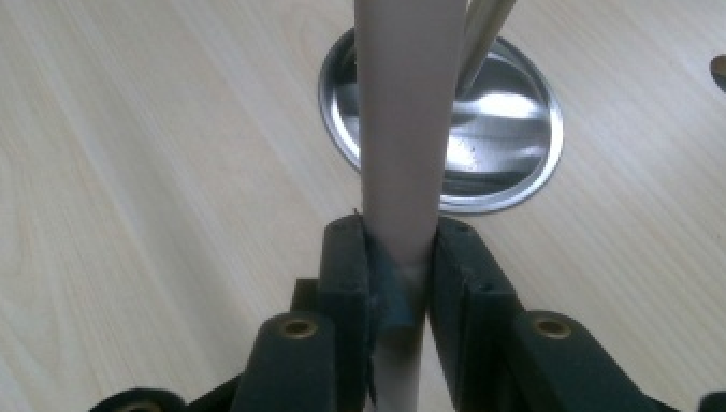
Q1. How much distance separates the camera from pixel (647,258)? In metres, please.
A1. Around 0.255 m

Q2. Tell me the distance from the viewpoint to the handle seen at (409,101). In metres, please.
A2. Around 0.072 m

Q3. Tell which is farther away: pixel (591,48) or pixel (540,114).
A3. Pixel (591,48)

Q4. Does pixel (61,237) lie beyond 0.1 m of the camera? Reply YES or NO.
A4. YES

